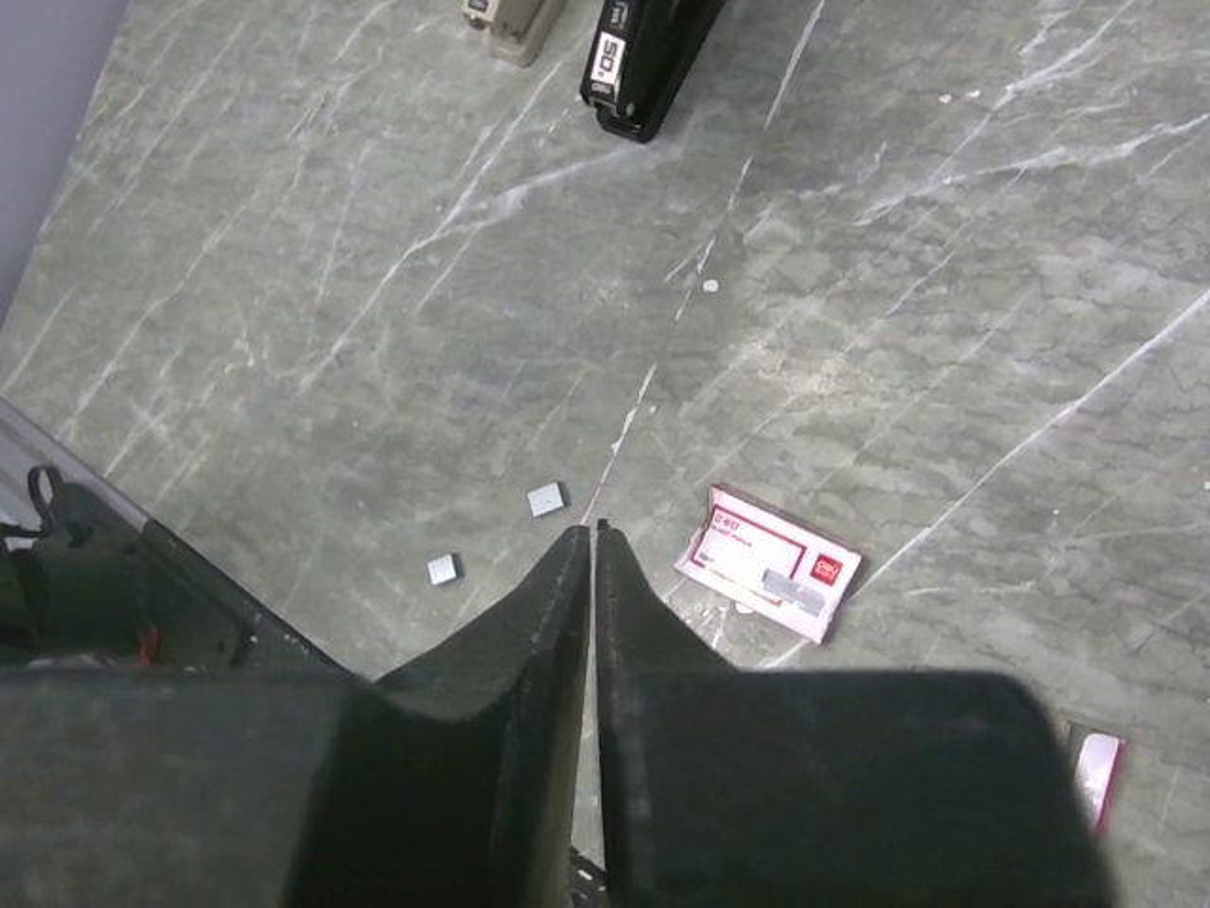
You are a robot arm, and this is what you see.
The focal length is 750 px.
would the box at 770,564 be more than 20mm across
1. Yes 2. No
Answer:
1
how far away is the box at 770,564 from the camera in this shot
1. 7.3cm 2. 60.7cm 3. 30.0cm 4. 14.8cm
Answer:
3
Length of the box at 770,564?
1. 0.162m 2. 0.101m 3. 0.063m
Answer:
3
